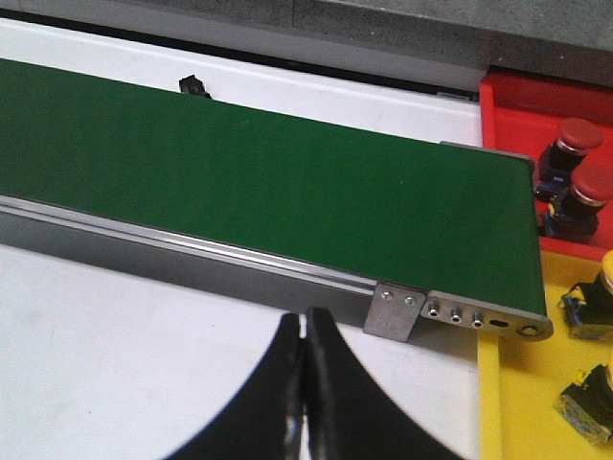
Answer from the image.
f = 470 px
Question: Please report the distance between the lens and the point at (x=431, y=204).
Answer: 35.9 centimeters

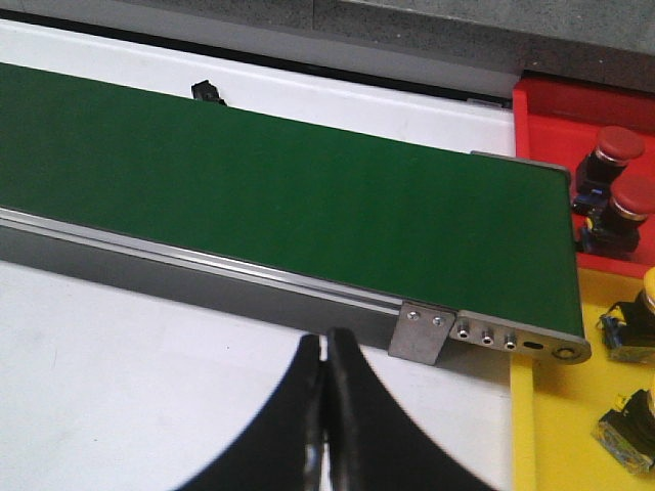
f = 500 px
Question: Please report the distance between the lens and the point at (x=380, y=169).
Answer: 38.6 centimeters

